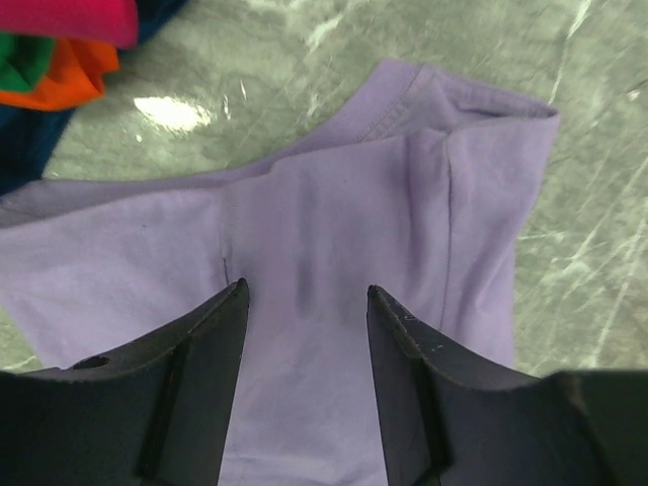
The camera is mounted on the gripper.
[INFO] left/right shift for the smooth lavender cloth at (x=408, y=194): 49 mm right
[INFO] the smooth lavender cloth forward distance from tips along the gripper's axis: 67 mm
